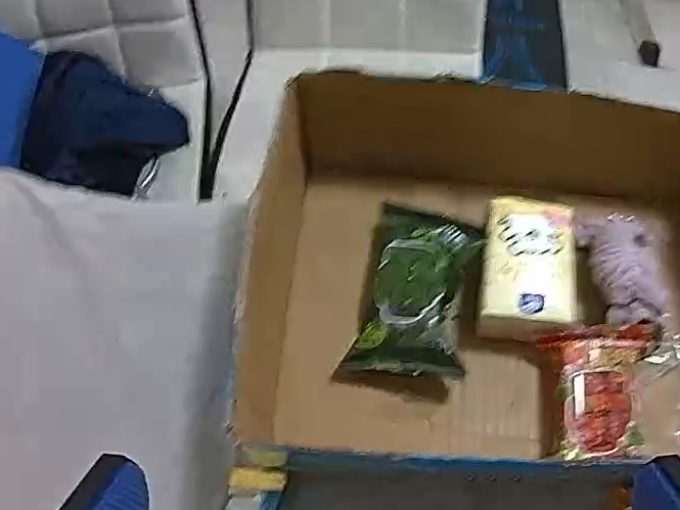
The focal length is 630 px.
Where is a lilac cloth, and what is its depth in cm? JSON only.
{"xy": [629, 266], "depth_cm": 40.8}
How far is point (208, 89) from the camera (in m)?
0.969
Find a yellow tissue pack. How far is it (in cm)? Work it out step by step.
Location: (529, 268)
Edges: (528, 341), (535, 200)
Apparent size = √((535 - 528)² + (341 - 200)²) = 141 px
True size ≈ 9.8 cm
Distance = focal length · true size / apparent size = 630 · 9.8 / 141 = 43.8 cm
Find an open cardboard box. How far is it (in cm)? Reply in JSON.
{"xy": [271, 302], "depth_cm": 38.2}
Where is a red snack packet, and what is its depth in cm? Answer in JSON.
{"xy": [593, 393], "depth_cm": 38.1}
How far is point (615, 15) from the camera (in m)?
1.752
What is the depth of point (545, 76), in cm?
137.0
